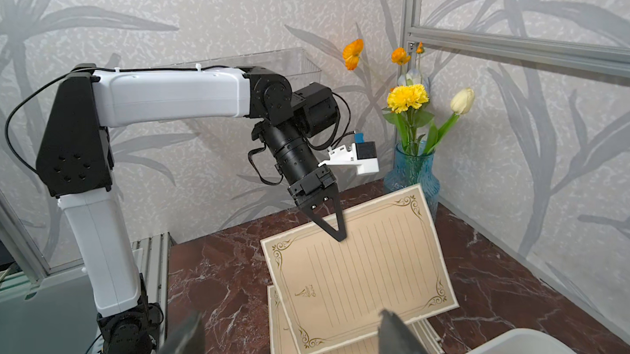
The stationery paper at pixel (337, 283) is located 37.3 centimeters from the end effector's fingertips.
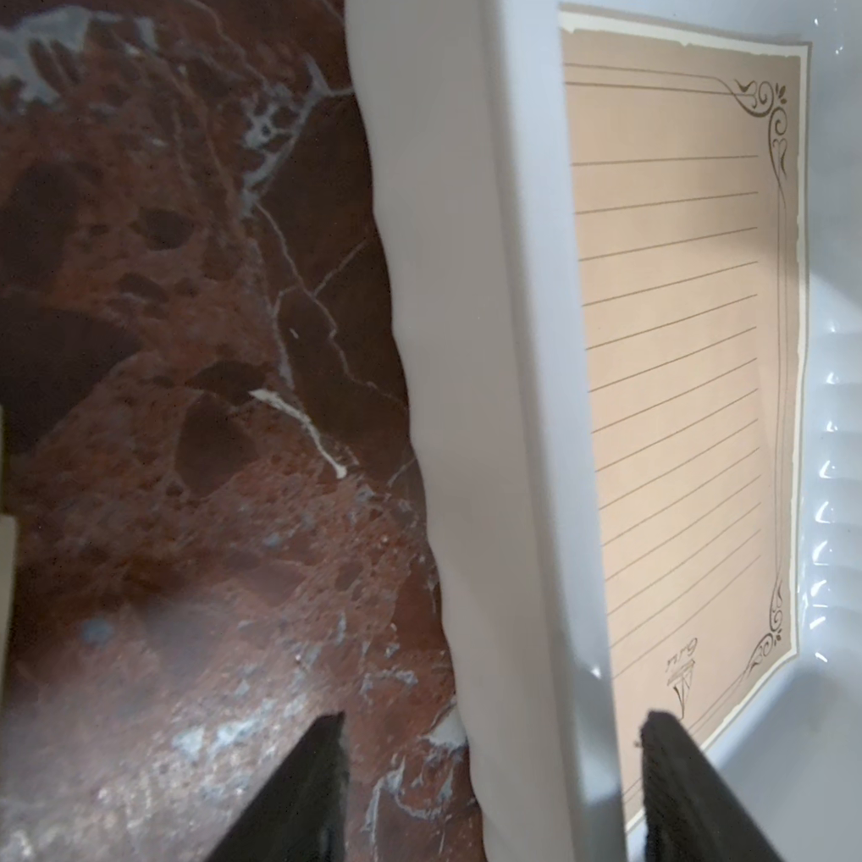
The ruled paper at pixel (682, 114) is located 17.6 centimeters from the end effector's fingertips.
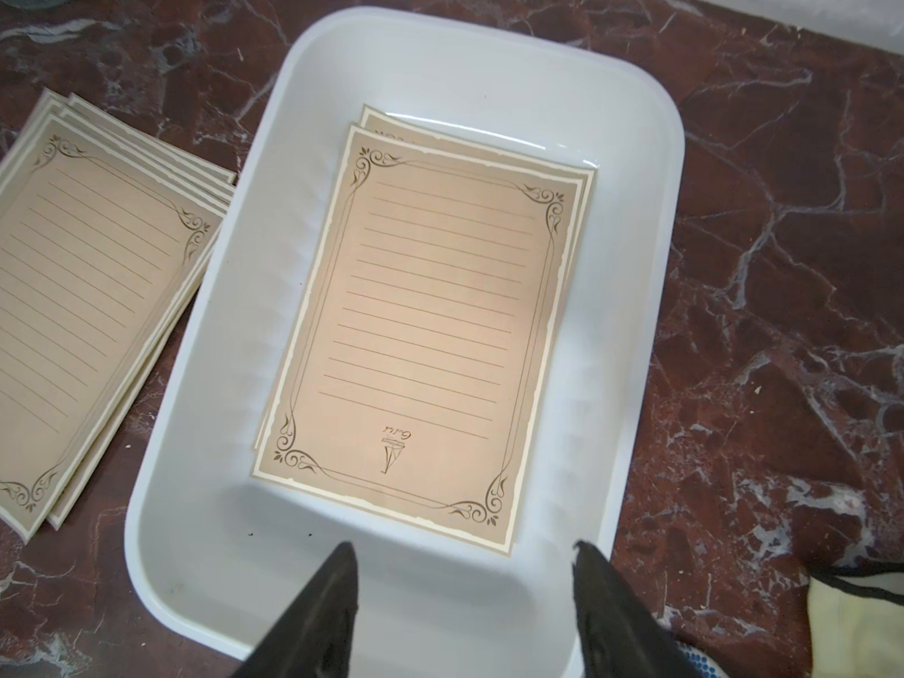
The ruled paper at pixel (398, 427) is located 18.1 centimeters from the end effector's fingertips.
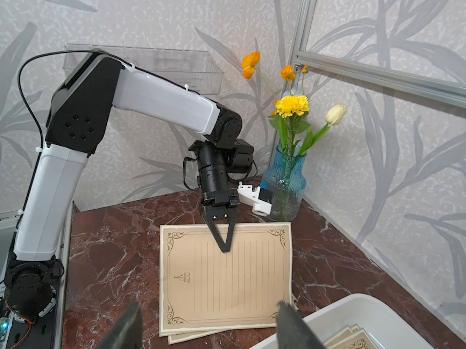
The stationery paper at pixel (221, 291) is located 38.8 centimeters from the end effector's fingertips.
